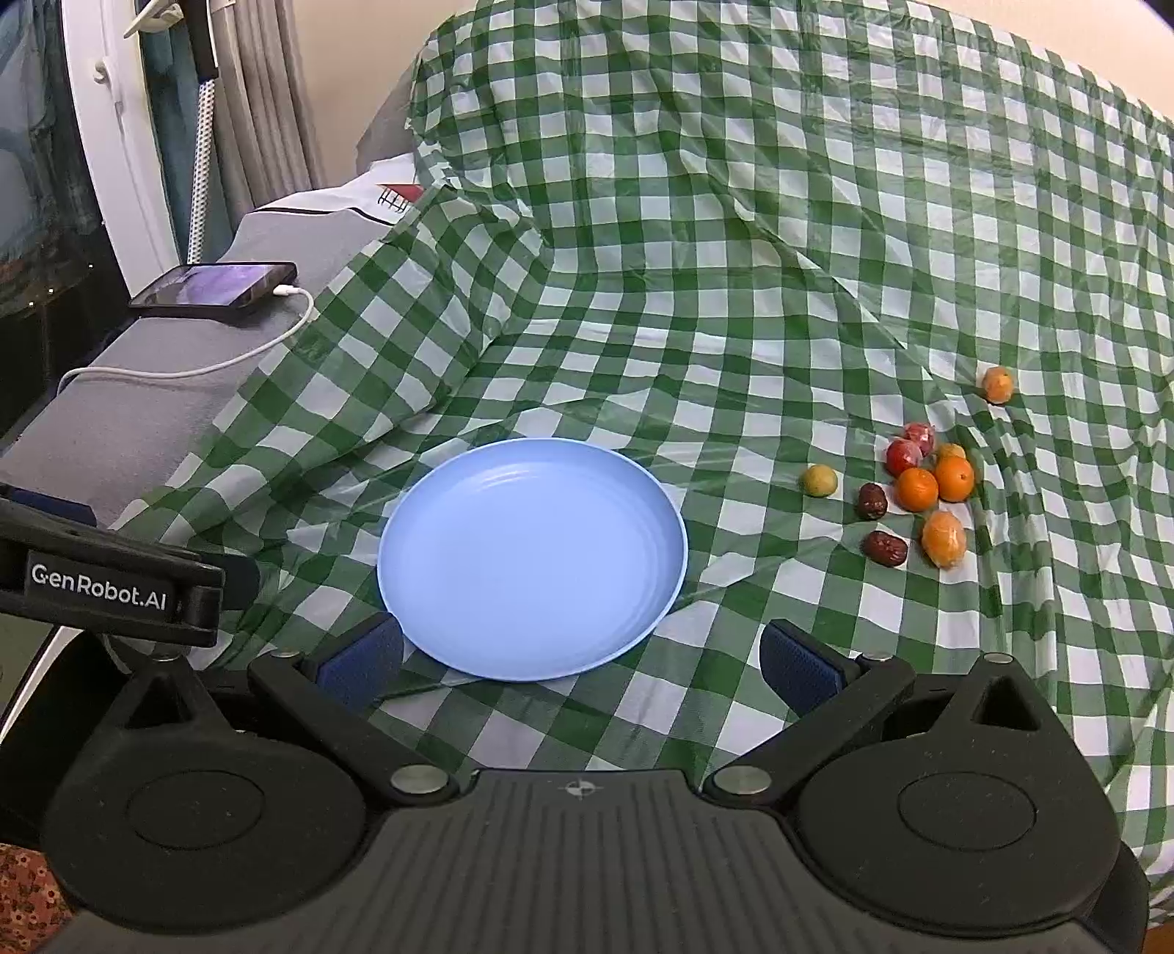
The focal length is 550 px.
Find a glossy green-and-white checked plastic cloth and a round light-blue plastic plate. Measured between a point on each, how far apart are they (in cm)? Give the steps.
Glossy green-and-white checked plastic cloth: pixel (734, 257), depth ≈ 53.8 cm
Round light-blue plastic plate: pixel (532, 558), depth ≈ 36.1 cm
Gap across the image ≈ 35.7 cm
Depth gap = 53.8 − 36.1 = 17.7 cm
Total distance = √(gap across the image² + depth gap²) = √(35.7² + 17.7²) = 39.8 cm
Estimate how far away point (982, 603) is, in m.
0.304
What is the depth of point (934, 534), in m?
0.339
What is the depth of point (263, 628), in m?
0.312
